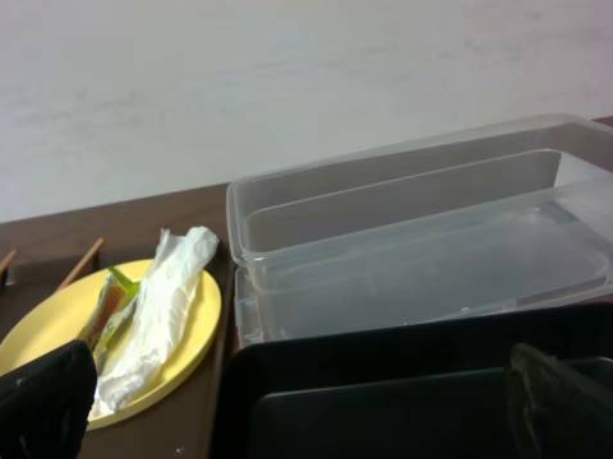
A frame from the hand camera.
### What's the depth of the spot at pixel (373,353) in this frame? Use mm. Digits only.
270

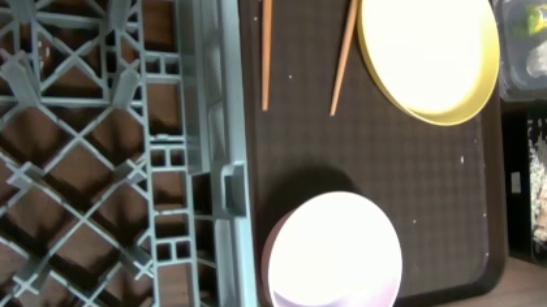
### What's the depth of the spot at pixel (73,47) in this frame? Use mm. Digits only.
297

